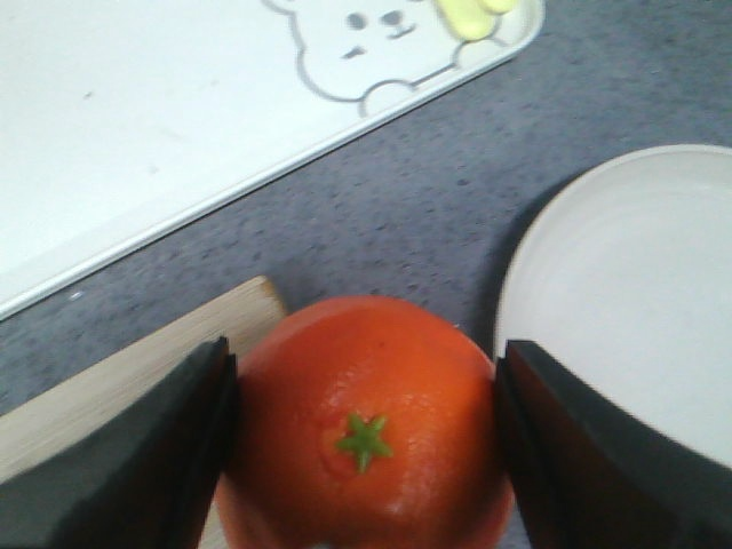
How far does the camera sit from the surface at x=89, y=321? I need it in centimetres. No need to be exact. 22
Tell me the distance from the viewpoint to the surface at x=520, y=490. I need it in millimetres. 101
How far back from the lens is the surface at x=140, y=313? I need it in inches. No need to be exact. 9
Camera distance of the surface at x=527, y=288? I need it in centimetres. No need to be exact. 23
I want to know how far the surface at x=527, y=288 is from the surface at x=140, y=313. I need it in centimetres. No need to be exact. 16
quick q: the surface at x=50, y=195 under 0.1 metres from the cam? nope
